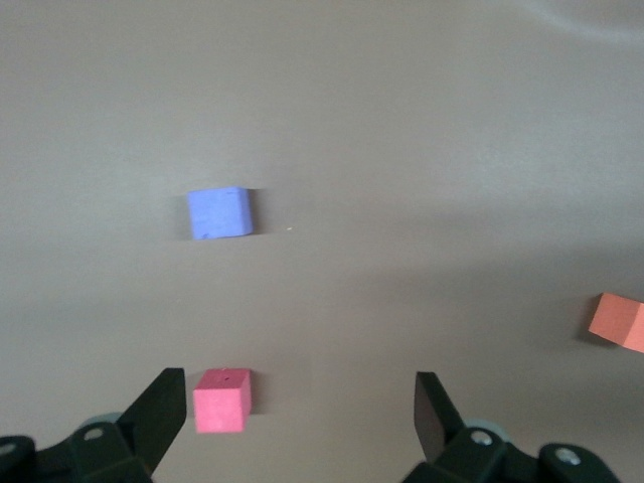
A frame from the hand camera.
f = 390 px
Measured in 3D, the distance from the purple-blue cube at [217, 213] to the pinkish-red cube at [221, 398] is 23.5 cm.
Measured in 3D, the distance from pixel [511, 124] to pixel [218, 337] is 49.3 cm.
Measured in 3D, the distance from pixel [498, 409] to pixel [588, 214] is 30.1 cm.
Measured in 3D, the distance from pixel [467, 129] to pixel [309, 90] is 21.5 cm.
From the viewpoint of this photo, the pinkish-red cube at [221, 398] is 49.5 cm away.
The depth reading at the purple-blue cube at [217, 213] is 46.7 cm.
